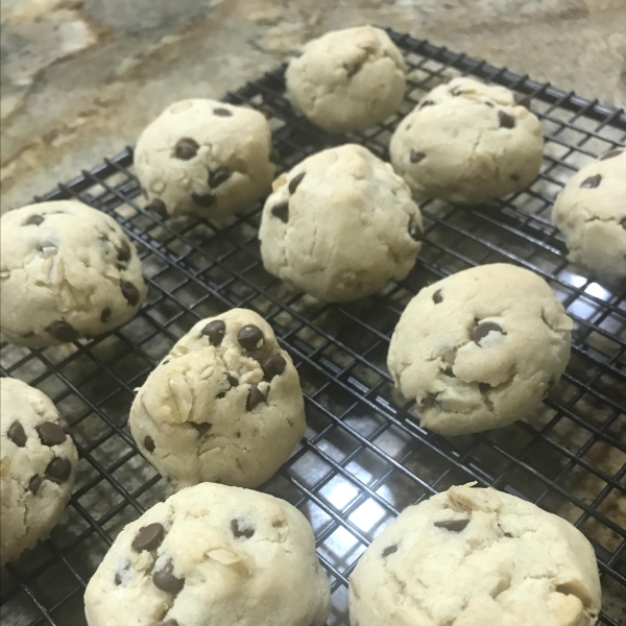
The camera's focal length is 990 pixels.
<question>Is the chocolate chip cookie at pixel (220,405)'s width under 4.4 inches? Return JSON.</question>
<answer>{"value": true}</answer>
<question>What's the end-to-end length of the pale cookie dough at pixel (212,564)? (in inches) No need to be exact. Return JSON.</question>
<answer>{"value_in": 2}</answer>
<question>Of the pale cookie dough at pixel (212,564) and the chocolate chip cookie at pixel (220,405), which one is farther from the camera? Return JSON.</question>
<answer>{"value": "chocolate chip cookie"}</answer>
